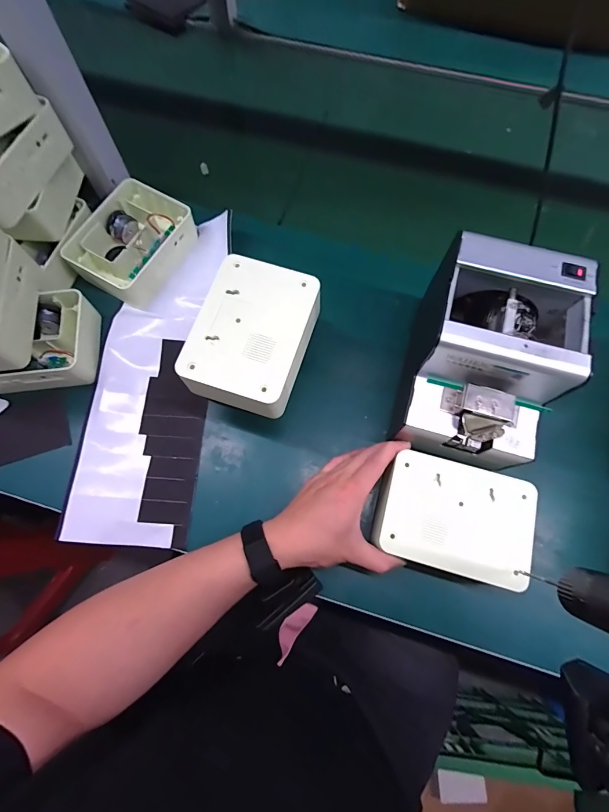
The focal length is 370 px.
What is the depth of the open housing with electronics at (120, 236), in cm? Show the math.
Edge pixels: (168, 196), (97, 287)
Actual span: about 15.2 cm
Span in pixels = sqrt((168 - 97)^2 + (287 - 196)^2) = 115 px
Distance from the camera = focal length * actual span / span in pixels = 370 * 15.2 / 115 = 48.9 cm
